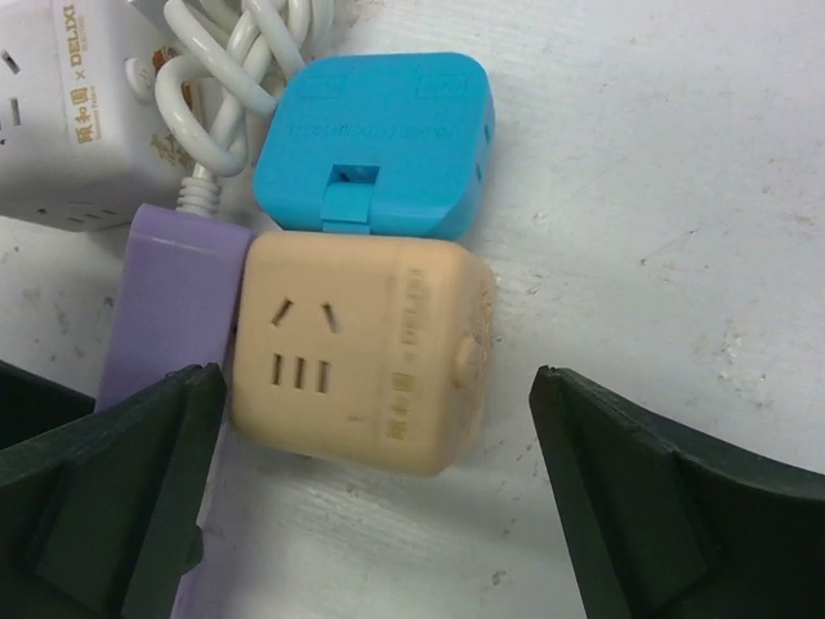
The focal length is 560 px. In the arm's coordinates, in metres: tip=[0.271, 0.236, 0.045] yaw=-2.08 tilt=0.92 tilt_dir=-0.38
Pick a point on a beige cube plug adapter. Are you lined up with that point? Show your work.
Beige cube plug adapter: pixel (365, 308)
Where the gripper would land if lowered straight down: (375, 377)
Error right in the picture: about 0.001 m
Error up in the picture: about 0.017 m
Picture right, in the arm's axes = (cos(yaw), sin(yaw)) = (cos(-2.08), sin(-2.08)) = (-0.487, -0.873)
Picture up, in the arm's axes = (-sin(yaw), cos(yaw)) = (0.873, -0.487)
Move = error right * picture right + error up * picture up = 0.001 * (-0.487, -0.873) + 0.017 * (0.873, -0.487) = (0.014, -0.009) m
Target = tip + move = (0.271, 0.236) + (0.014, -0.009) = (0.285, 0.227) m
Distance to move = sqrt(0.014^2 + (-0.009)^2) = 0.017 m
Lined up (within 0.02 m)? 0.017 < 0.02, so yes
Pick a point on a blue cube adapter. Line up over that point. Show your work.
Blue cube adapter: pixel (373, 157)
Where the gripper would land if lowered straight down: (375, 377)
Error right in the picture: about -0.001 m
Error up in the picture: about 0.059 m
Picture right, in the arm's axes = (cos(yaw), sin(yaw)) = (cos(-2.08), sin(-2.08)) = (-0.487, -0.873)
Picture up, in the arm's axes = (-sin(yaw), cos(yaw)) = (0.873, -0.487)
Move = error right * picture right + error up * picture up = -0.001 * (-0.487, -0.873) + 0.059 * (0.873, -0.487) = (0.052, -0.028) m
Target = tip + move = (0.271, 0.236) + (0.052, -0.028) = (0.323, 0.208) m
Distance to move = sqrt(0.052^2 + (-0.028)^2) = 0.059 m
Lined up already (within 0.02 m)? 0.059 >= 0.02, so no
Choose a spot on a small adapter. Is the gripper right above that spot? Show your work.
Small adapter: pixel (62, 151)
Where the gripper would land if lowered straight down: (375, 377)
Error right in the picture: about -0.084 m
Error up in the picture: about 0.061 m
Picture right, in the arm's axes = (cos(yaw), sin(yaw)) = (cos(-2.08), sin(-2.08)) = (-0.487, -0.873)
Picture up, in the arm's axes = (-sin(yaw), cos(yaw)) = (0.873, -0.487)
Move = error right * picture right + error up * picture up = -0.084 * (-0.487, -0.873) + 0.061 * (0.873, -0.487) = (0.094, 0.044) m
Target = tip + move = (0.271, 0.236) + (0.094, 0.044) = (0.365, 0.280) m
Distance to move = sqrt(0.094^2 + 0.044^2) = 0.104 m
Lined up (within 0.02 m)? 0.104 >= 0.02, so no
